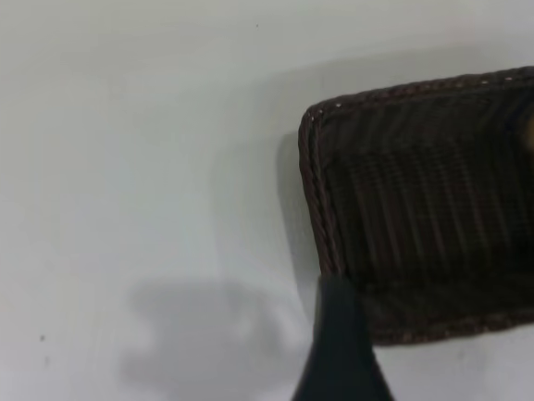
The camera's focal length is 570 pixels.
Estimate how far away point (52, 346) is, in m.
0.51
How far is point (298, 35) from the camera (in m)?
0.58
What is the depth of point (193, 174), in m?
0.55
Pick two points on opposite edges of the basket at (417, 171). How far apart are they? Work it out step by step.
Actual size: about 19.7 cm
Edges: (411, 83), (449, 336)
Apparent size = sqrt((449 - 411)^2 + (336 - 83)^2) = 256 px
